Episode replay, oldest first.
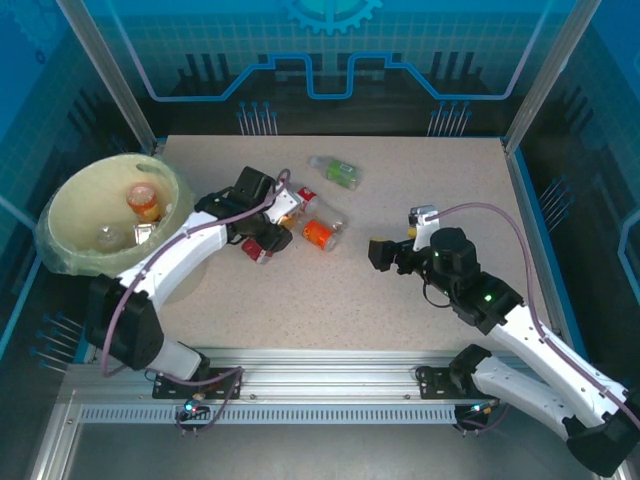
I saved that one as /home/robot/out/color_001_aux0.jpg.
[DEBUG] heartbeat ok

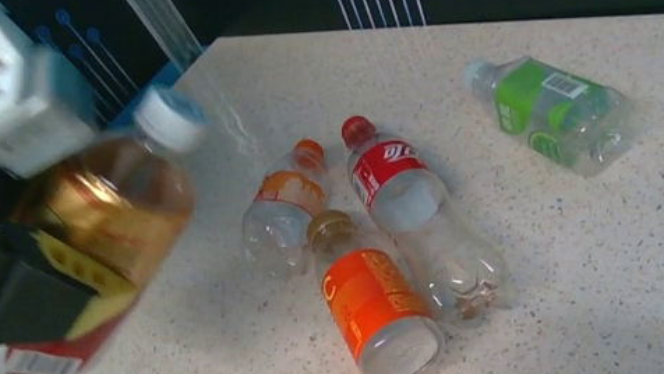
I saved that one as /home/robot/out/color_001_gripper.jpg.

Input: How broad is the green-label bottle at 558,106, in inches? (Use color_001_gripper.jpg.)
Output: 2.6
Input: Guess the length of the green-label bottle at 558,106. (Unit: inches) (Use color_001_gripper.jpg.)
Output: 6.3
